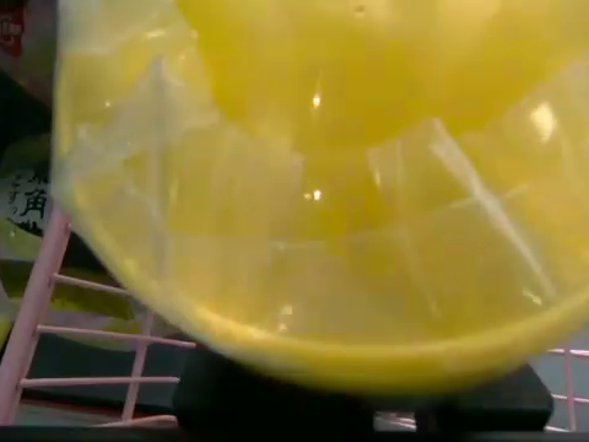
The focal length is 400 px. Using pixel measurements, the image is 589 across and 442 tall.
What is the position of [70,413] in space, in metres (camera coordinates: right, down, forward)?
(-0.212, 0.182, 0.389)

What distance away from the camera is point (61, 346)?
41.0 centimetres

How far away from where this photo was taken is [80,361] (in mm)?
397

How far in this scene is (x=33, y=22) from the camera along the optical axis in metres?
0.268

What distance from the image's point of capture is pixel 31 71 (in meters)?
0.291

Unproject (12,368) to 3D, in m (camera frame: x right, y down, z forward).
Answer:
(-0.101, 0.053, 0.148)

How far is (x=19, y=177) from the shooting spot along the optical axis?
47.4cm

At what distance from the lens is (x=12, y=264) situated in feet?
1.411

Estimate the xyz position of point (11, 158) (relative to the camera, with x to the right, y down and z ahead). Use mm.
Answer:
(-338, -74, 493)

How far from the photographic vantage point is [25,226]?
44.6cm

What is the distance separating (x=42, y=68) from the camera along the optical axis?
0.938ft

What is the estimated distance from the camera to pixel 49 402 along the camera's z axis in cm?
39.8
